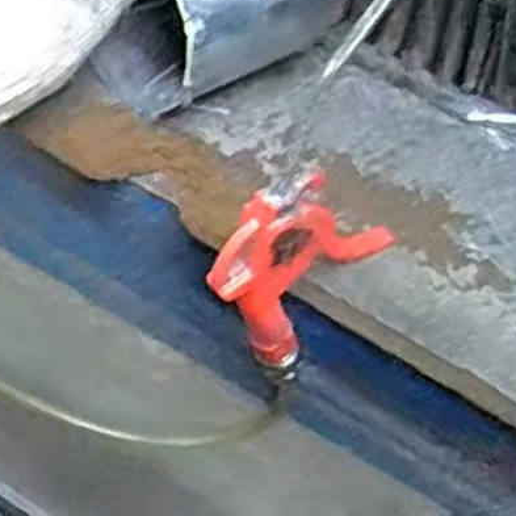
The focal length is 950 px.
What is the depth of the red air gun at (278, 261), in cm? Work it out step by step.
Edge pixels: (384, 226), (267, 370)
Actual size ~ 8.7 cm
Apparent size = sqrt((384 - 267)**2 + (370 - 226)**2) = 186 px
Depth = focal length * actual size / apparent size = 950 * 8.7 / 186 = 44.4 cm
